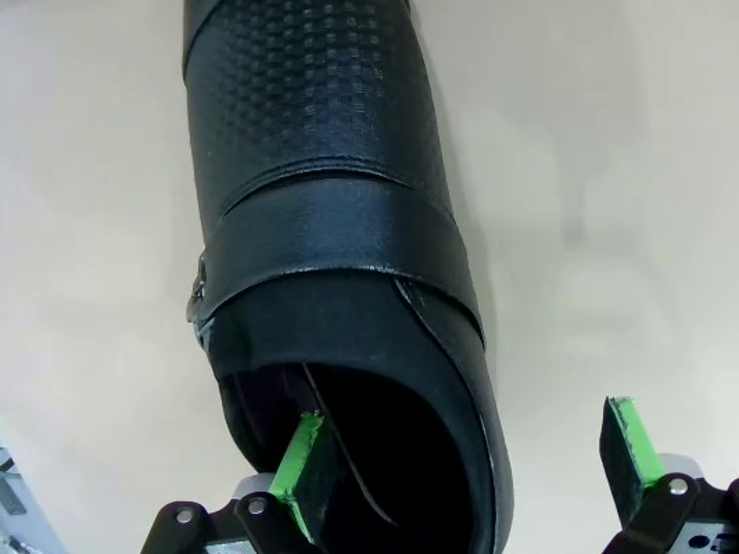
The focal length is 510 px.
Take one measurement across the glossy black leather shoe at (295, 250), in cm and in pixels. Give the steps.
Physical size ≈ 6.1 cm
Endpoints: (200, 269), (452, 219)
Size in pixels = √((452 - 200)² + (269 - 219)²) = 257 px
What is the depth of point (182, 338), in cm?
21.1
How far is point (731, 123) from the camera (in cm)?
15.2
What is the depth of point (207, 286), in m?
0.106
